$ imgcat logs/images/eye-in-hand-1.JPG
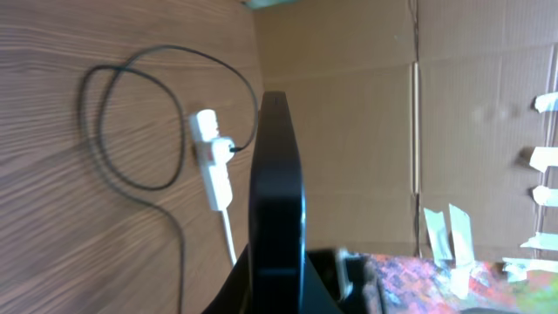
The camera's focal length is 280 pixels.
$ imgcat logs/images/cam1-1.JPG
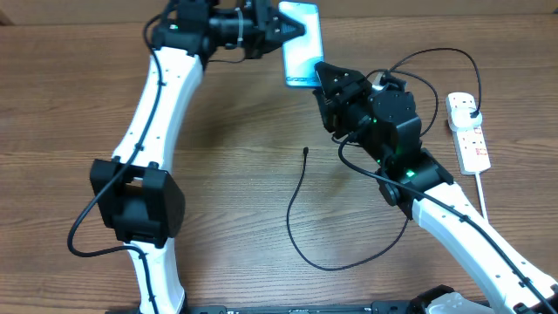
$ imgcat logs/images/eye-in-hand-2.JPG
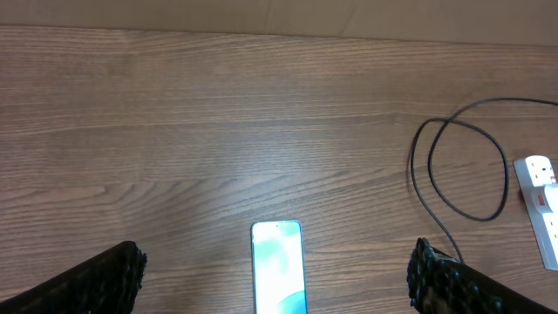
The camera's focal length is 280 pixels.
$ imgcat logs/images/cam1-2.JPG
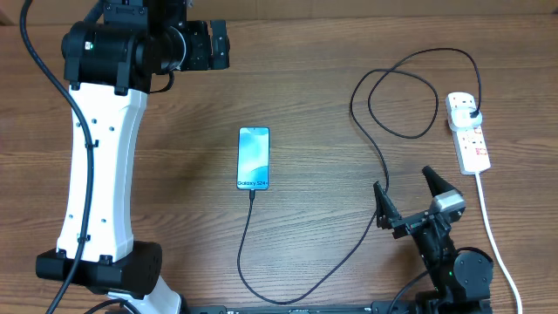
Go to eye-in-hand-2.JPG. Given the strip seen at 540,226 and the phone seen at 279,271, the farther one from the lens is the strip.
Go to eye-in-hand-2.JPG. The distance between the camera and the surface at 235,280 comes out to 16.1 inches.
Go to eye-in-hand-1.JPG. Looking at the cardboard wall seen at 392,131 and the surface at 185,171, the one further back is the cardboard wall seen at 392,131.
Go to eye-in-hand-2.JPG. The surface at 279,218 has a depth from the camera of 17.4 inches.
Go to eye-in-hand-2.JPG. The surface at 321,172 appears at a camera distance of 18.7 inches.
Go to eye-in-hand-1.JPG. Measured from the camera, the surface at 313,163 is 37.3 inches away.
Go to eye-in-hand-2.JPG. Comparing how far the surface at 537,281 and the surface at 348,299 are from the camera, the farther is the surface at 537,281.
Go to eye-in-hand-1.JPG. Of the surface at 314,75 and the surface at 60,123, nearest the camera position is the surface at 60,123.
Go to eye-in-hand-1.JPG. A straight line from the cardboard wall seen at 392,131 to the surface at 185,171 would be 23.8 inches long.
